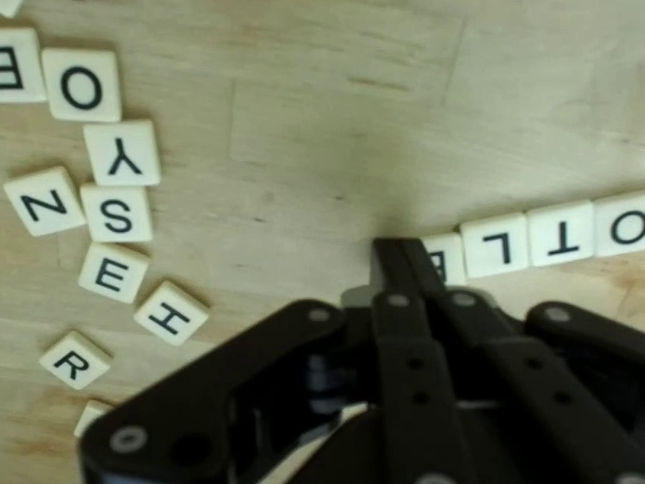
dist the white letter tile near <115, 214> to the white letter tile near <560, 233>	13.0 cm
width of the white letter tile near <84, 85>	1.9 cm
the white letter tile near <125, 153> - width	1.9 cm
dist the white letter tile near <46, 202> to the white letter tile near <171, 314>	5.2 cm
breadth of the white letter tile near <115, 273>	1.8 cm
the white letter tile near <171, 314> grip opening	1.8 cm
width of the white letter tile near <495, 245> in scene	1.8 cm
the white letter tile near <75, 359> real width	1.8 cm
